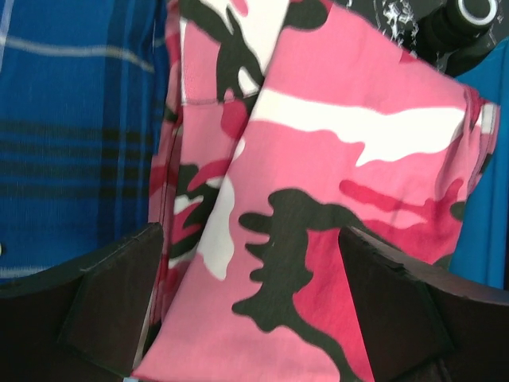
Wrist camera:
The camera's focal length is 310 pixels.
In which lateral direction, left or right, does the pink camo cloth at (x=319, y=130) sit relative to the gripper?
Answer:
right
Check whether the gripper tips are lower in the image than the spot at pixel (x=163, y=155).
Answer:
yes
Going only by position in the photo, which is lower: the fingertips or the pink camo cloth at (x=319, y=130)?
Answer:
the fingertips
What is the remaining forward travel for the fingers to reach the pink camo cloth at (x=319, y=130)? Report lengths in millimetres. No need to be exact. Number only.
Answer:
95
